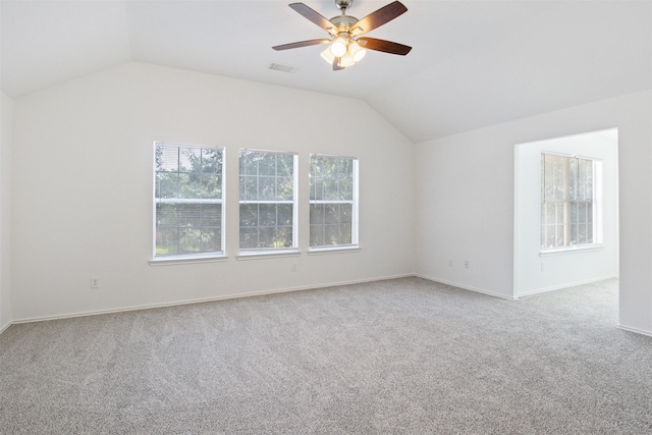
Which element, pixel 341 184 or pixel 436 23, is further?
pixel 341 184

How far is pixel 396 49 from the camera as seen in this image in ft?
9.44

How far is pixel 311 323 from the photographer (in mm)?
3701

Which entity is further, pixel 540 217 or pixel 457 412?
pixel 540 217

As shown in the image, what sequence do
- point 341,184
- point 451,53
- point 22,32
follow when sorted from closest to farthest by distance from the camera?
point 22,32
point 451,53
point 341,184

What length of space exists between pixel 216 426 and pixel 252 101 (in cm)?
405

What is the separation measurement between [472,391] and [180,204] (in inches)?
151

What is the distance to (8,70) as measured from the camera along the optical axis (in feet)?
10.1

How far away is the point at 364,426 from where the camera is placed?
1.95 meters

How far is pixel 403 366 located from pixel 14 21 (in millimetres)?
3946

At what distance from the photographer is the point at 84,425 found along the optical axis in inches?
77.1

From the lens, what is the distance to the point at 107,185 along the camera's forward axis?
13.2 feet

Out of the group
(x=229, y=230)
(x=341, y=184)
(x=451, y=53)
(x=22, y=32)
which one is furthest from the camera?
(x=341, y=184)

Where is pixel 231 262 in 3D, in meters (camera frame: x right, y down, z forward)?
(-1.30, 0.62, 4.68)

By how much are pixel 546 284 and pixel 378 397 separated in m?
4.11

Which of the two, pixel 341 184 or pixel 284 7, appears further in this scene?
pixel 341 184

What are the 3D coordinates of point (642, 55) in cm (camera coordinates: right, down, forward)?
(283, -145, 304)

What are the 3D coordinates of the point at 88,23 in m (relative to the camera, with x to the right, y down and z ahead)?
(-2.08, -1.69, 2.97)

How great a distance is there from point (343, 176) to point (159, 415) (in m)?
4.21

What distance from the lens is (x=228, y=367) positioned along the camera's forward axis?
2.69 meters

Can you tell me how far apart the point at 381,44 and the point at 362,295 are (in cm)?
324

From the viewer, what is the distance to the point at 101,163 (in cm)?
399

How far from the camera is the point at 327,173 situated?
544 cm
